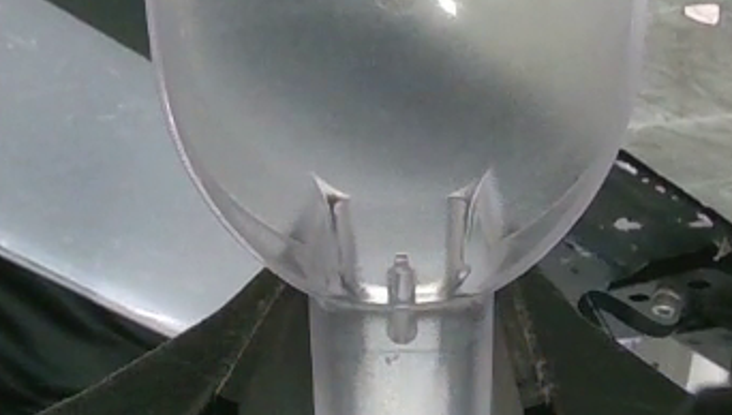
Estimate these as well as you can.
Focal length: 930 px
> distance camera the spot at pixel (33,161)
Give it in cm. A rough figure will do. Return JSON.
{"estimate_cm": 54}
> Not the pixel distance, the real one: how far is the spot at pixel (636,334) from the spot at pixel (653,392) in cm? A rough figure will do. Return JSON.
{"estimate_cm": 37}
> Checking: how far is the spot at pixel (482,366) from my camera right now in cm? A rough figure will do. Return JSON.
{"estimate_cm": 12}
> Depth of the spot at pixel (480,343) from the viewer in cm? A rough figure will do. Return JSON.
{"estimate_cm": 12}
> How far apart are the spot at pixel (482,366) and the spot at pixel (33,161) in real space, point to point in cm? A rough figure will do. Return JSON.
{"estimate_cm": 46}
> Let me know whether the spot at pixel (140,236) is farther from the camera than 40 centimeters. Return JSON.
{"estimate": true}
> what is distance between the spot at pixel (480,343) and the spot at pixel (232,105)
Give it in cm. A rough figure will do. Return JSON.
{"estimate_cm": 5}
